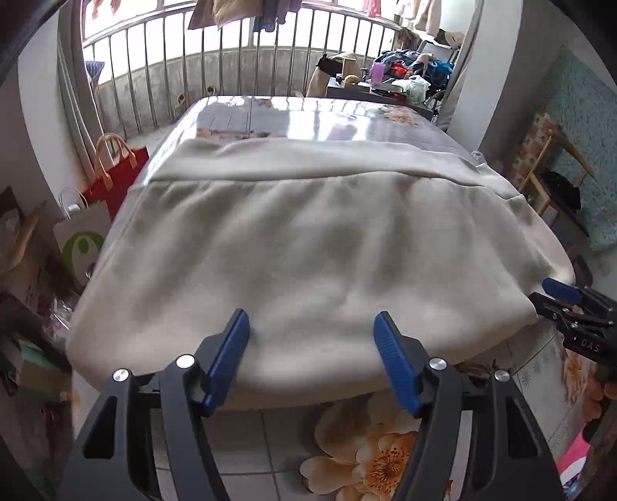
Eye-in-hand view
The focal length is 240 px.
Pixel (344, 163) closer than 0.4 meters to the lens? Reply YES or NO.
YES
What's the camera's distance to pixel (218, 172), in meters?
0.174 meters
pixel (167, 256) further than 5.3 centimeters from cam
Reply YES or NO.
YES
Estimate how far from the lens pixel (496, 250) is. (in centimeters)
16.0 centimeters
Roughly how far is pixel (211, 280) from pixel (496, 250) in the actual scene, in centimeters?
22.5 centimeters
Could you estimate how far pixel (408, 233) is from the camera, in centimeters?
14.8 centimeters
